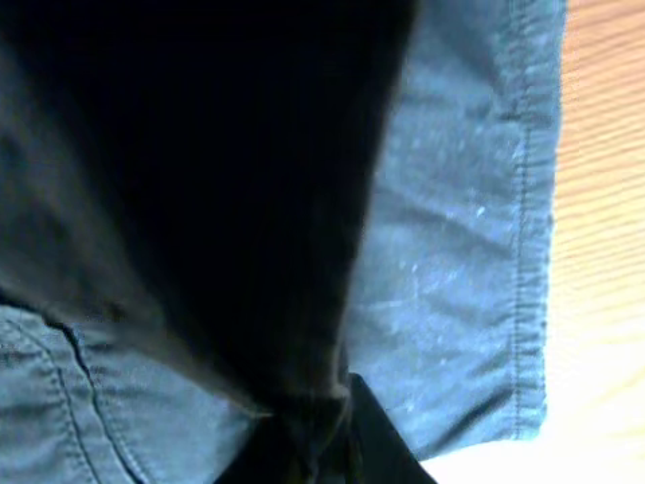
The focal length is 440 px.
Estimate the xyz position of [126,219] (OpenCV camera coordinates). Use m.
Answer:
(-0.074, -0.008, 0.165)

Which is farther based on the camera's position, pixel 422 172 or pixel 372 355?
pixel 372 355

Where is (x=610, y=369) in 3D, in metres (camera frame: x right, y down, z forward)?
(0.145, 0.064, 0.216)

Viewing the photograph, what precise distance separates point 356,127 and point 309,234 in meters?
0.04

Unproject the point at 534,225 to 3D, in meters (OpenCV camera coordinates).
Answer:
(0.087, -0.007, 0.179)

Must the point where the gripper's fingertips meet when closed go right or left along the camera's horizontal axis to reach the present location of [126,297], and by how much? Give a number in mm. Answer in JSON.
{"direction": "left", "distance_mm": 79}

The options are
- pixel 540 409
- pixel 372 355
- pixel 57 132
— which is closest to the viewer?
pixel 57 132

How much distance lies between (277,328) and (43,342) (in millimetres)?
98

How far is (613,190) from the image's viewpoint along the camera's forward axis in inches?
7.03

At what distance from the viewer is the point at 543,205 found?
17.6cm

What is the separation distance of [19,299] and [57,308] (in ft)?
0.05

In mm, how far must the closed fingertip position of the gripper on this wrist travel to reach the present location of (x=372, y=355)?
106

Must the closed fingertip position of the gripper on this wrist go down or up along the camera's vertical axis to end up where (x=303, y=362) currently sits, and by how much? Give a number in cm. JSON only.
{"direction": "down", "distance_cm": 1.9}

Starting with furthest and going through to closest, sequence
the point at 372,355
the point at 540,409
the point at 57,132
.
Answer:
the point at 540,409 → the point at 372,355 → the point at 57,132

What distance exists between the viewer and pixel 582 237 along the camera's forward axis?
0.19 meters

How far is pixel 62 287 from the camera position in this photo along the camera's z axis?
17.3 cm

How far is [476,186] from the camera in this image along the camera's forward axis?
171 mm

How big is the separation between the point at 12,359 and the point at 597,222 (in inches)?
10.09

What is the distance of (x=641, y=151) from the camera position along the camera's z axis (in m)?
0.17

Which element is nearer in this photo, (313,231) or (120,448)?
(313,231)

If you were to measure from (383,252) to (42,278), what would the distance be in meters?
0.14

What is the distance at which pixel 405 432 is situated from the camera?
216 mm

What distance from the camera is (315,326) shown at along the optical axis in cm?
18.8

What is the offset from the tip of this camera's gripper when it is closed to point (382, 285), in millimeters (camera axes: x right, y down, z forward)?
(26, -16, 89)

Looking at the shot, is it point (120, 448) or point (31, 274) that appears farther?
point (120, 448)

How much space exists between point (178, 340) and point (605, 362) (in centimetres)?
20.5

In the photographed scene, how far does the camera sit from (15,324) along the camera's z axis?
0.582 ft
